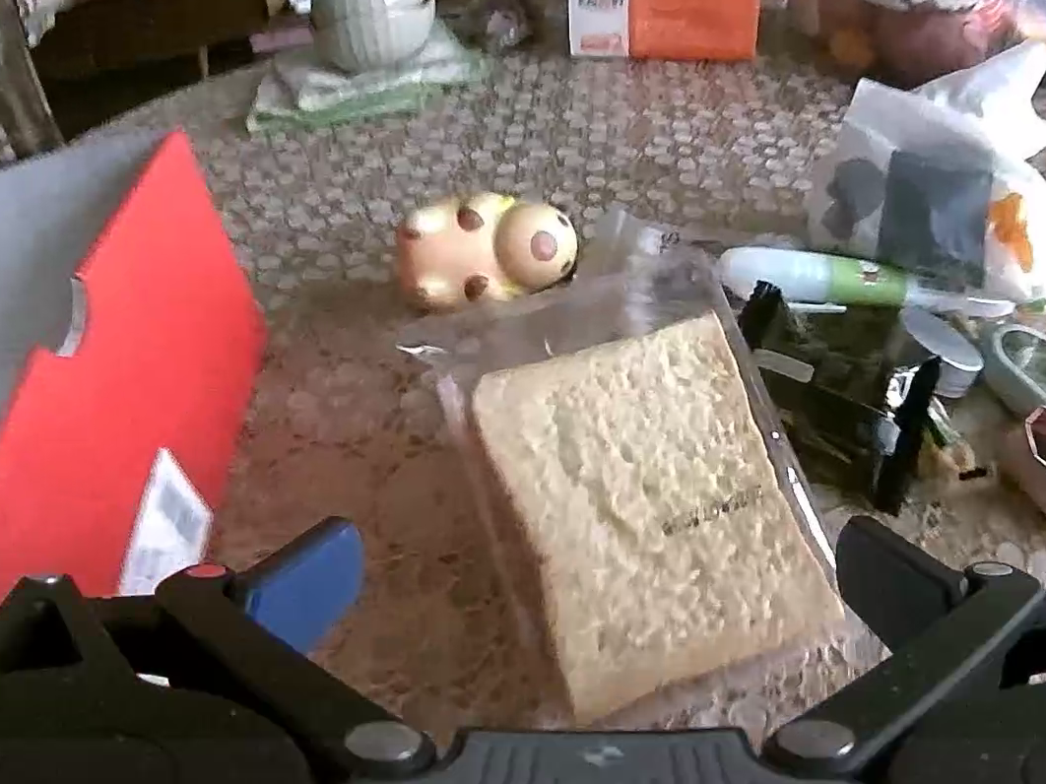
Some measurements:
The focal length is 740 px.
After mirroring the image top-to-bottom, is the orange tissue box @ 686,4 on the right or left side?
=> right
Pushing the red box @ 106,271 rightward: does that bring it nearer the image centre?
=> yes
